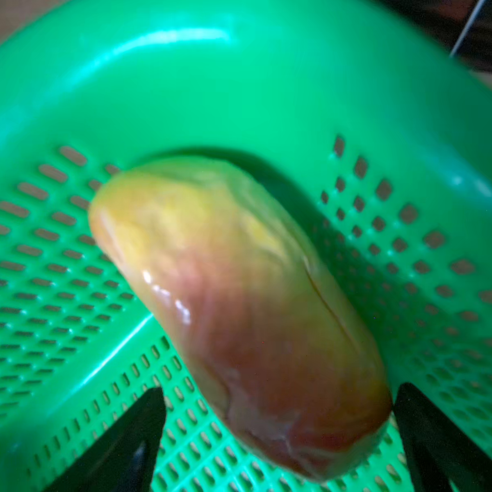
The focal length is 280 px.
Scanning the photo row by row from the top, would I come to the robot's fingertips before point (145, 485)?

Yes.

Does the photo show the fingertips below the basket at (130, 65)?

Yes.

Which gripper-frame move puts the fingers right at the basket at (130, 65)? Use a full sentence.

The TCP reaches the basket after a tool-frame translation of 3.7 centimetres left, 9.4 centimetres up and 1.7 centimetres forward.

